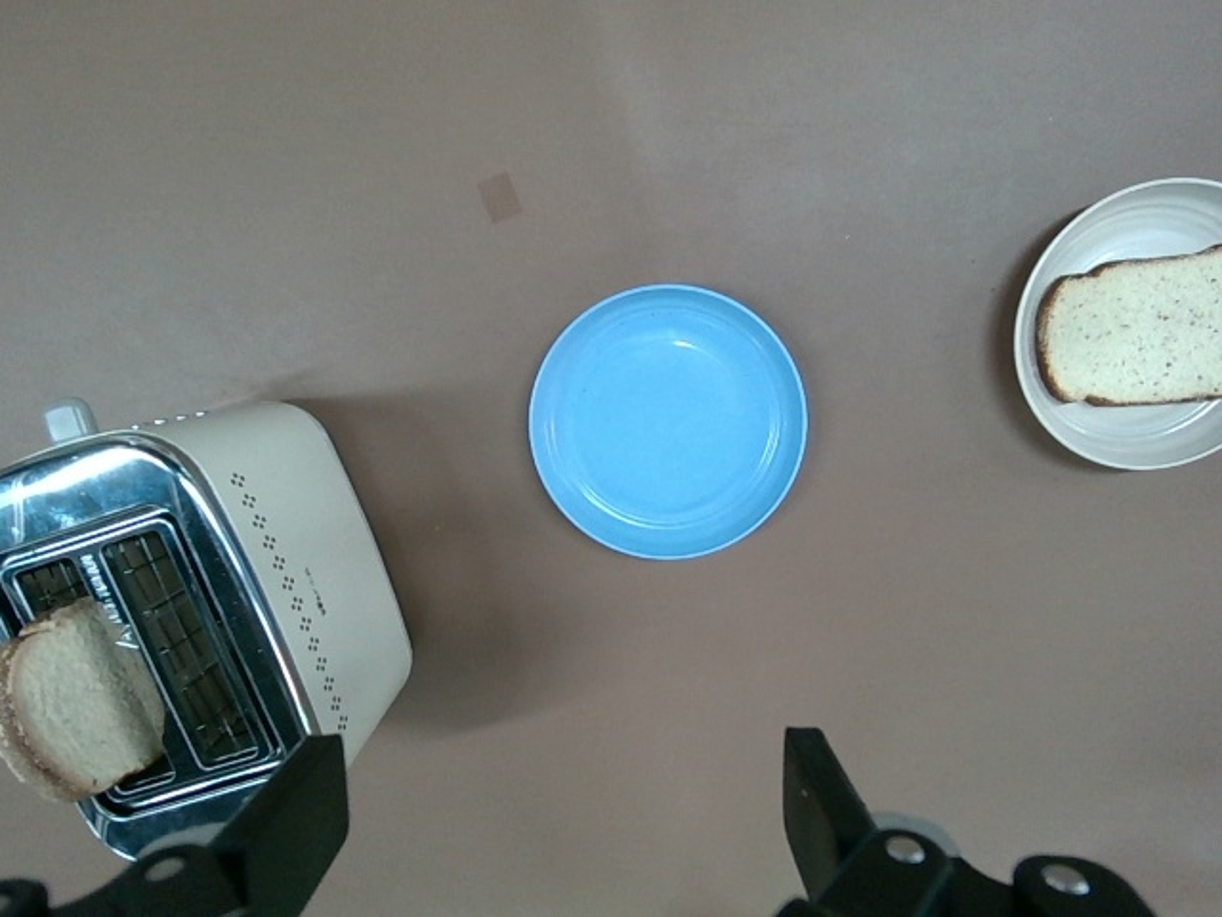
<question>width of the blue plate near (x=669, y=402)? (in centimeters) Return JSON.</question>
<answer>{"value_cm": 19.9}</answer>
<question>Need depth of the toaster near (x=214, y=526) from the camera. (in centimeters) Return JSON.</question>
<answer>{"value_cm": 39.0}</answer>
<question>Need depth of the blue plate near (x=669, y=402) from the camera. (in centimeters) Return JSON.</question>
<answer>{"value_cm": 54.2}</answer>
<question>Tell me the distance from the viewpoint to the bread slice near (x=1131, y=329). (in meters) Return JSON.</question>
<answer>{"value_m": 0.512}</answer>
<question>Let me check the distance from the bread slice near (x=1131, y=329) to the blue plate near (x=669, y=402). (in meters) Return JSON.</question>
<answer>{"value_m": 0.326}</answer>
